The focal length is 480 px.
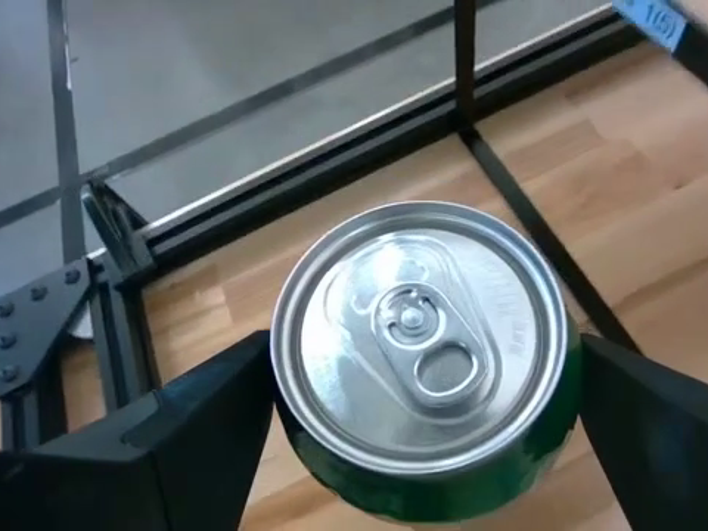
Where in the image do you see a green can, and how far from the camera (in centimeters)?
(418,354), 8.7 centimeters

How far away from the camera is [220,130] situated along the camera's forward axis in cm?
153.4

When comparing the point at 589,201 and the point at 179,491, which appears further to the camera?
the point at 589,201

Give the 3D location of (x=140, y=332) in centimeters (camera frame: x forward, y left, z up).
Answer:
(26.5, 11.5, -3.7)

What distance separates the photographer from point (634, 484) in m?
0.079

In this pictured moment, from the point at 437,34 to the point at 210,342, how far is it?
4.948ft

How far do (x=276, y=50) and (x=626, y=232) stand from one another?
1.636m

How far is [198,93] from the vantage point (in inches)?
64.62

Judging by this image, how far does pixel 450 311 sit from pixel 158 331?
22.1cm

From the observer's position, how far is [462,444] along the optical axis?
0.079 meters

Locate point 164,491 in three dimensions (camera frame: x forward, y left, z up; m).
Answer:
(0.062, 0.024, -0.029)

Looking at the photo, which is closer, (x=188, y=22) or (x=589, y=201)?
(x=589, y=201)

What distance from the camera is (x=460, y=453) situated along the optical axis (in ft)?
0.258

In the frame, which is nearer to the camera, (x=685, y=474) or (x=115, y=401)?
(x=685, y=474)

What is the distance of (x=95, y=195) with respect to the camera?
0.282 metres

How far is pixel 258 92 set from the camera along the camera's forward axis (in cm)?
157.6

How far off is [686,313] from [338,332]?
0.636 feet

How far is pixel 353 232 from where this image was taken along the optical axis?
10.2cm
